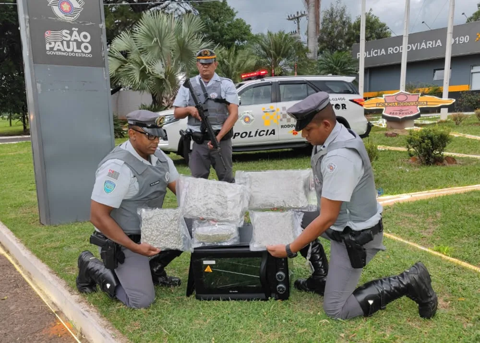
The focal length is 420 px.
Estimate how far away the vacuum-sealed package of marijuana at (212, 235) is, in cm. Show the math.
Edges: (192, 234), (238, 231)
Real span ≈ 33.7 cm
Apparent span = √((238 - 192)² + (234 - 231)²) = 46 px
Distance = focal length · real span / apparent span = 420 · 33.7 / 46 = 307.7 cm
